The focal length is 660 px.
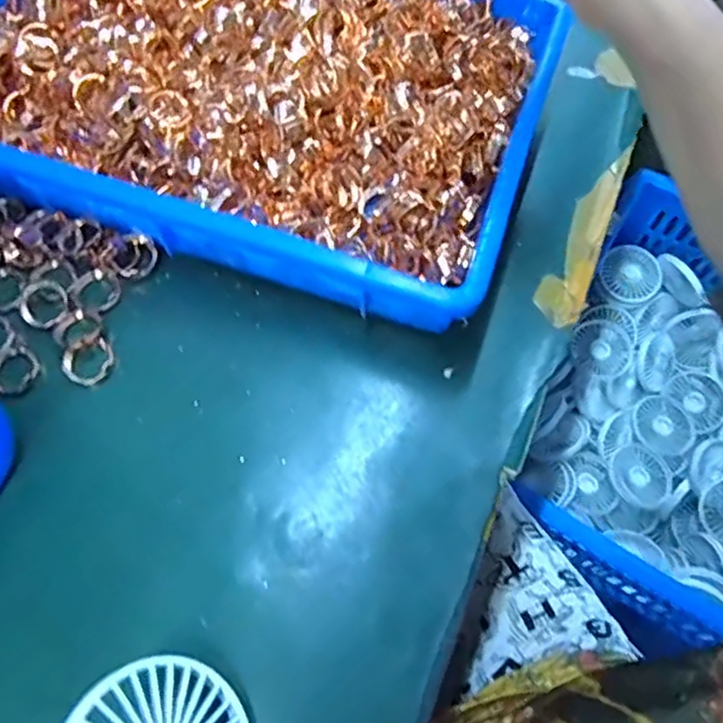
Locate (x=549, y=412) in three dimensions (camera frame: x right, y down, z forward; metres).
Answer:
(0.253, 0.068, 0.881)

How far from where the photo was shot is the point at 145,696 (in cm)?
29.1

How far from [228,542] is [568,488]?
61.3 centimetres

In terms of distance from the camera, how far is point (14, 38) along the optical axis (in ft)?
1.382

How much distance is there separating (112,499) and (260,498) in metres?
0.086

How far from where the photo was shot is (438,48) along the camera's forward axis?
1.379 feet

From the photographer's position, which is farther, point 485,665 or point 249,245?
point 485,665

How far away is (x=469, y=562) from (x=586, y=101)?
1.119 feet

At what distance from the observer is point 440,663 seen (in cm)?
33.5

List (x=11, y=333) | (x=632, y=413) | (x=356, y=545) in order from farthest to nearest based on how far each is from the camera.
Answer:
(x=632, y=413), (x=11, y=333), (x=356, y=545)

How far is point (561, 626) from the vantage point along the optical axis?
1.690ft

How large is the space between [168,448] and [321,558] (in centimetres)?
10.6

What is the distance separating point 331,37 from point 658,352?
696 millimetres

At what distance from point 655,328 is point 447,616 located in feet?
2.332

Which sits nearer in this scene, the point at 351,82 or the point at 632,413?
the point at 351,82

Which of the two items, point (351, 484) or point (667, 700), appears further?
point (351, 484)

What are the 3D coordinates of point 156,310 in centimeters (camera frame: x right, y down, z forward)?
(-12.4, -3.1, 40.3)

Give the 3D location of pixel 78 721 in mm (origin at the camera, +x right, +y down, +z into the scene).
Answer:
(-114, 145, 273)

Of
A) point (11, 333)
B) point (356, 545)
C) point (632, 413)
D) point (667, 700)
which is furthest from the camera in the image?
point (632, 413)

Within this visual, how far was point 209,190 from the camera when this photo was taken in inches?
15.60

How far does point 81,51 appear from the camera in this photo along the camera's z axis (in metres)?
0.417

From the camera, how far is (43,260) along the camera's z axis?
40.8 cm

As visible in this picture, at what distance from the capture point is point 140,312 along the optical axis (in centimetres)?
40.2
